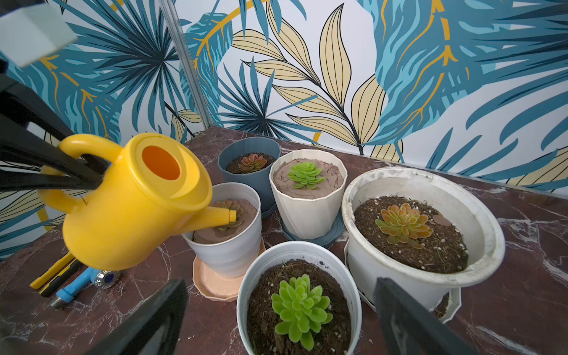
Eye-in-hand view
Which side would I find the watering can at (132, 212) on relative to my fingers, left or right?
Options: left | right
left
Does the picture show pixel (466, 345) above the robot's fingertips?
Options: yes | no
no
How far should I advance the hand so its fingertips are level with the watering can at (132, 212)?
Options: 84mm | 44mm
84mm
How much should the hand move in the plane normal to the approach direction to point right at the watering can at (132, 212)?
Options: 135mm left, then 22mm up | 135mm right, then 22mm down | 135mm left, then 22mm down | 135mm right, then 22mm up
135mm left, then 22mm down
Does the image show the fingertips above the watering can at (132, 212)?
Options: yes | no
no
